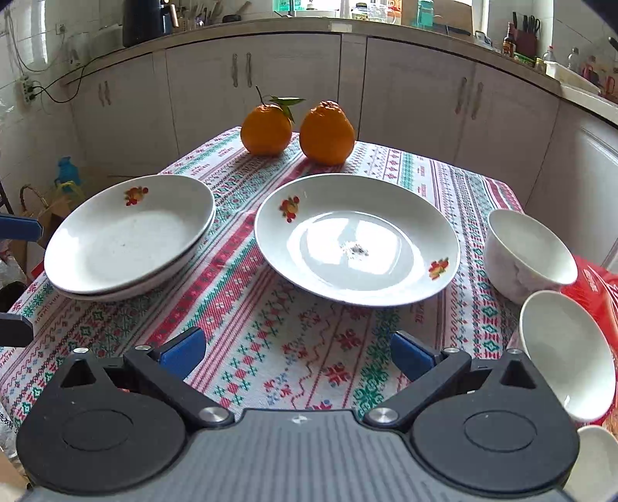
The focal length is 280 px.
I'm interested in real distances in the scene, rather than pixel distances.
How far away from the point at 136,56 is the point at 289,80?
30.49 inches

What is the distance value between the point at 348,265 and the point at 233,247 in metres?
0.107

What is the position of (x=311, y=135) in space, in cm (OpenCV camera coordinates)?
(1.8, -18.0, 37.3)

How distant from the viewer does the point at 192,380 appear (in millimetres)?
168

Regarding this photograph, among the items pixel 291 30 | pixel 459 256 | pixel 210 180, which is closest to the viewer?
pixel 459 256

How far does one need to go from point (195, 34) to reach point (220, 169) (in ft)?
3.046

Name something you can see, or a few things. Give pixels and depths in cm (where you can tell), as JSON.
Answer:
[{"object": "single white plate", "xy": [357, 239], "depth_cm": 27.6}, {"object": "patterned tablecloth", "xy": [270, 328], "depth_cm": 20.3}, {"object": "red bag", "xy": [595, 285]}]

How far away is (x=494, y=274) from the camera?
0.219 m

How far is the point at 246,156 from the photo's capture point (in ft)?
1.413

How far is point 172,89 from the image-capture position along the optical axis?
3.332 ft

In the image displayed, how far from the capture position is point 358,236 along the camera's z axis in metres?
0.280

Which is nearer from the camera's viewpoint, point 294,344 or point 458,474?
point 458,474

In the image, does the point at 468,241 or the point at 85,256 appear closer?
the point at 85,256

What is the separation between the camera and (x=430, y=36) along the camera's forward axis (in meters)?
0.634

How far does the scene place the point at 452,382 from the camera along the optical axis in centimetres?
7.2

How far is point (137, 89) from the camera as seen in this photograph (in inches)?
40.65

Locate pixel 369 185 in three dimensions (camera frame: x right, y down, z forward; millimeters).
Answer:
(79, -89, 307)

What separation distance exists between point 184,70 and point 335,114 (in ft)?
3.307
